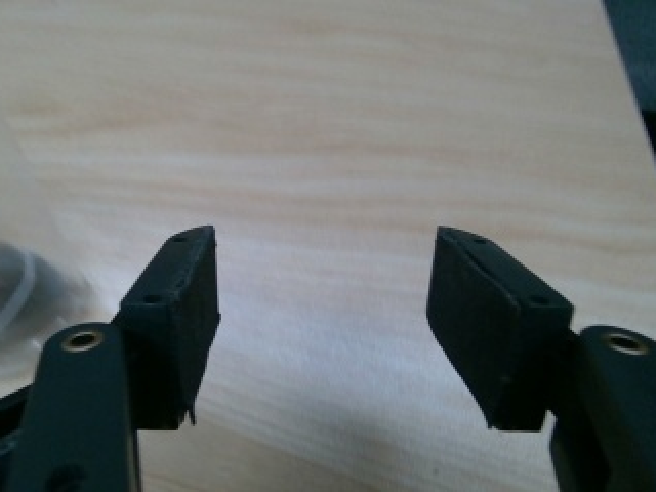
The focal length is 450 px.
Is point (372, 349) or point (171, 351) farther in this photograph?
point (372, 349)

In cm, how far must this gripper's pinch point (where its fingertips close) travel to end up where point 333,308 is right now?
4.5

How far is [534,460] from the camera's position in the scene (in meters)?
0.131

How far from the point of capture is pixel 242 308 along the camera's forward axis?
152 mm

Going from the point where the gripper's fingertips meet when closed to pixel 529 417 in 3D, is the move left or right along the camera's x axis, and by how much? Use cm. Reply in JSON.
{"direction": "right", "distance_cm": 3.6}

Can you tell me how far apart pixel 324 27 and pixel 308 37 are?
0.016 m

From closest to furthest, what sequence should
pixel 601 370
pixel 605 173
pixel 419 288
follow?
pixel 601 370
pixel 419 288
pixel 605 173

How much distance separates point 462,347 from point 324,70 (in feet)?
0.625

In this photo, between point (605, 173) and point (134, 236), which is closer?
point (134, 236)

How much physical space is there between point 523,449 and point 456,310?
67 millimetres

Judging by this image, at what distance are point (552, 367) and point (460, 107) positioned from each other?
0.177 m

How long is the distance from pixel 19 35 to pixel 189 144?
0.492ft

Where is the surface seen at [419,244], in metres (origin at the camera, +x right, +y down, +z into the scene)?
(0.034, 0.000, 0.174)

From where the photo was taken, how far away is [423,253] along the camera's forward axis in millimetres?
172

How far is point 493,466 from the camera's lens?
0.424 feet

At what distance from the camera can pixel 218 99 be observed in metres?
0.220

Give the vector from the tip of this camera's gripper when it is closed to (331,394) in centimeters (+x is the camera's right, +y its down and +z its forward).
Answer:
(0.2, 3.9, 2.4)

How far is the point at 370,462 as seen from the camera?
0.416 ft

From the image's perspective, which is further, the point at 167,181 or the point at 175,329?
the point at 167,181

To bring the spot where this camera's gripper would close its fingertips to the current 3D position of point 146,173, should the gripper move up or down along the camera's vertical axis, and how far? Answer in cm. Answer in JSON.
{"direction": "up", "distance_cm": 3.8}

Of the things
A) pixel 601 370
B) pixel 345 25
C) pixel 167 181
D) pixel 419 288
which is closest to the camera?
pixel 601 370

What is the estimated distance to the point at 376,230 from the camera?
177 mm

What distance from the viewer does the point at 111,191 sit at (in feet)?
0.588

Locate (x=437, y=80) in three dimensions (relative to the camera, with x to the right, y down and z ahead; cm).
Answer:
(5.7, -8.7, 23.9)

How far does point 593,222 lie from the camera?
187 millimetres

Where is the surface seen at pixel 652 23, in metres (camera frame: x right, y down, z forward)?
(1.107, -0.763, 1.624)

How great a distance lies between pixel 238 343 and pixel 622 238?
153 mm
